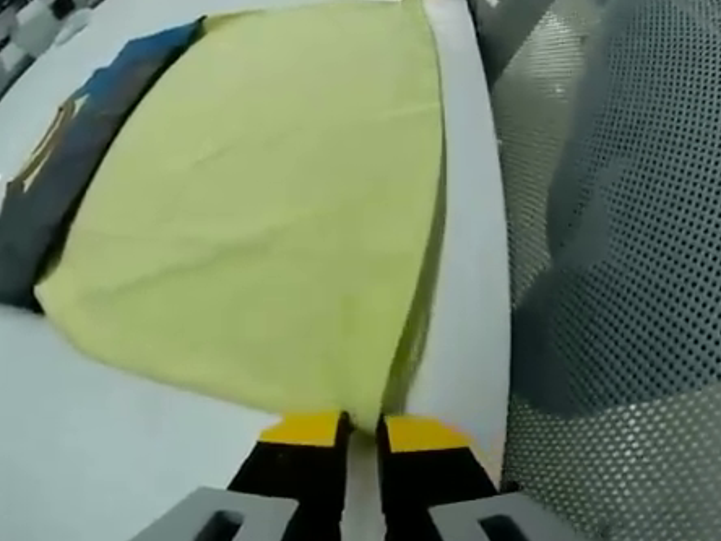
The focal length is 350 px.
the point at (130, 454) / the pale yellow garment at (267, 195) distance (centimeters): 15.2
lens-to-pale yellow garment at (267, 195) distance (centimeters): 17.5
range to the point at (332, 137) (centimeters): 19.0
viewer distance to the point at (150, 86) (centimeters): 24.9
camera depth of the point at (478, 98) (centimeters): 20.2
